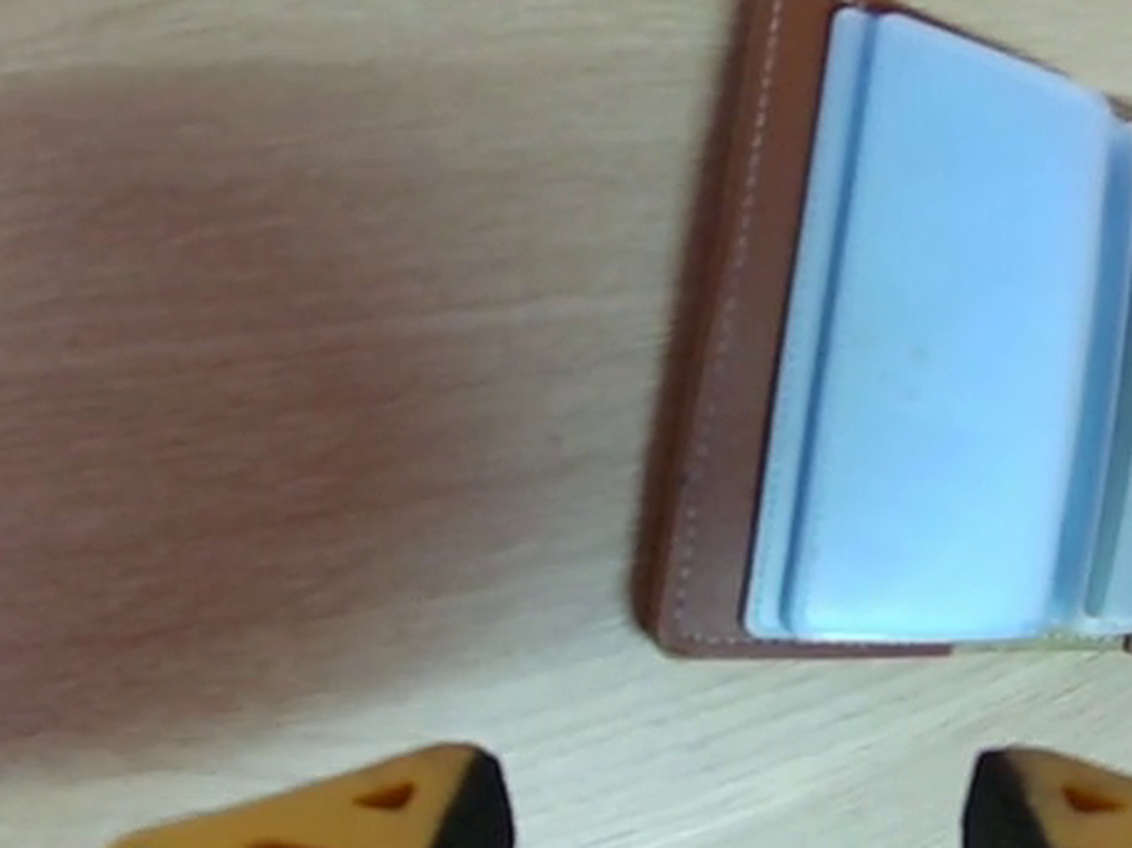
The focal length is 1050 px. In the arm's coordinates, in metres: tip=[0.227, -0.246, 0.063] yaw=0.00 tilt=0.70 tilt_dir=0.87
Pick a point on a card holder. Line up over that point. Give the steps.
Card holder: at (748, 578)
Spot straight below the gripper: (545, 639)
Gap right in the image ≈ 0.028 m
Gap up in the image ≈ 0.008 m
Image right, in the arm's axes = (cos(yaw), sin(yaw)) = (cos(0.00), sin(0.00)) = (1.000, 0.000)
Image up, in the arm's axes = (-sin(yaw), cos(yaw)) = (0.000, 1.000)
Move = gap right * image right + gap up * image up = 0.028 * (1.000, 0.000) + 0.008 * (0.000, 1.000) = (0.028, 0.008) m
Target = tip + move = (0.227, -0.246) + (0.028, 0.008) = (0.255, -0.238) m
Distance to move = sqrt(0.028^2 + 0.008^2) = 0.029 m
Lined up to begin with (within 0.02 m)? 0.029 >= 0.02, so no
